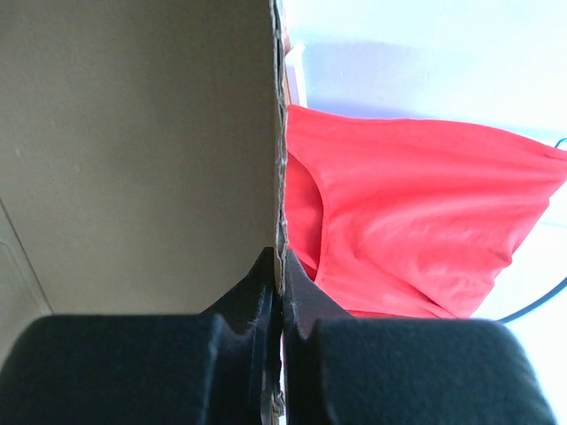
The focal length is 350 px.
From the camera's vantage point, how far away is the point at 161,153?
0.528 ft

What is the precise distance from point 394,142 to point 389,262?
176mm

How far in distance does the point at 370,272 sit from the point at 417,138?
20.7 centimetres

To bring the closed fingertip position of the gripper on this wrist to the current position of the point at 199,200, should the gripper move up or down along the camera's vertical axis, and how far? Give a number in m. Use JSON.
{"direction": "up", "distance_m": 0.024}

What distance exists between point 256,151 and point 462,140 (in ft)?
1.313

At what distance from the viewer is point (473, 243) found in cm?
48.8

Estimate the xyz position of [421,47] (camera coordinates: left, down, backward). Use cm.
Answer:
(-22.9, -26.6, -55.8)

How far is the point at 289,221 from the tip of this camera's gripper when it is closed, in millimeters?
415

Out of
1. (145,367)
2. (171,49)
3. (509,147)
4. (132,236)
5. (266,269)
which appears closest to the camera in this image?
(145,367)

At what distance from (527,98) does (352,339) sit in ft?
2.298

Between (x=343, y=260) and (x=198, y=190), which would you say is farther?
(x=343, y=260)

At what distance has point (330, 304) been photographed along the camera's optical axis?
0.288ft

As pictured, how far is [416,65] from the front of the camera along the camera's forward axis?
583 mm

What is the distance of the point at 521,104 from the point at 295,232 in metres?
0.442

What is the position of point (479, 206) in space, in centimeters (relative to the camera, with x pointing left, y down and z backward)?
(-27.1, -0.5, -46.7)

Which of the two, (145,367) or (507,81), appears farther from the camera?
(507,81)

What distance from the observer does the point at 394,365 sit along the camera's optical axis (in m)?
0.031

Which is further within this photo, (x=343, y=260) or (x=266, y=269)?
(x=343, y=260)

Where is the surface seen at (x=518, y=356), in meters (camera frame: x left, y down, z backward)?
(-0.022, 0.014, -0.032)

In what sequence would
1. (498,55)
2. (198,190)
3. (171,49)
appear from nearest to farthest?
(171,49) < (198,190) < (498,55)

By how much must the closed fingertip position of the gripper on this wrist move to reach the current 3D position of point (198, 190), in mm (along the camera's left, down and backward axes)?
(33, -29, -17)

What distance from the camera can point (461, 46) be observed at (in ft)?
1.765

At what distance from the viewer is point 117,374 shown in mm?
31

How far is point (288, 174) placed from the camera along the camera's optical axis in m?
0.557

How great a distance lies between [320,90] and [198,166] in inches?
22.76

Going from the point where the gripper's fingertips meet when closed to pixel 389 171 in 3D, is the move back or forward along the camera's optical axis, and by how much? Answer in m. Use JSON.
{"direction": "forward", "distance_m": 0.339}

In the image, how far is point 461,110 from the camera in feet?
2.045
